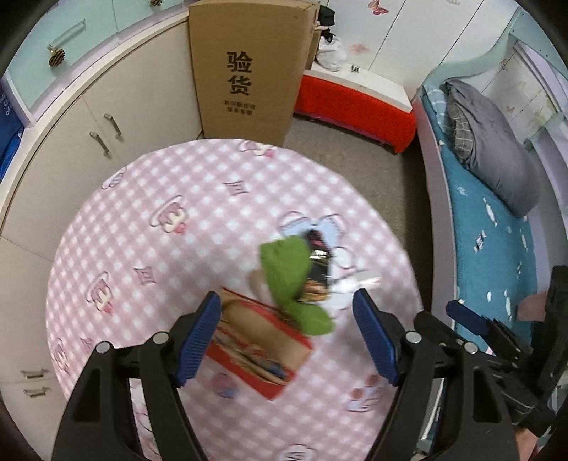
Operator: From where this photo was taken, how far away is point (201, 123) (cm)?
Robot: 102.4 centimeters
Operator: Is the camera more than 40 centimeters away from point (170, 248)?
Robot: no
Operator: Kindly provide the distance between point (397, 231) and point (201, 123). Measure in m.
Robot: 1.257 meters
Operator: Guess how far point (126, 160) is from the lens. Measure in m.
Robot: 0.565 meters
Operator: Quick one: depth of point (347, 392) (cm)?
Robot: 20.6 centimeters
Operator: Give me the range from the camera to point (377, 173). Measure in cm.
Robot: 124.8 centimeters
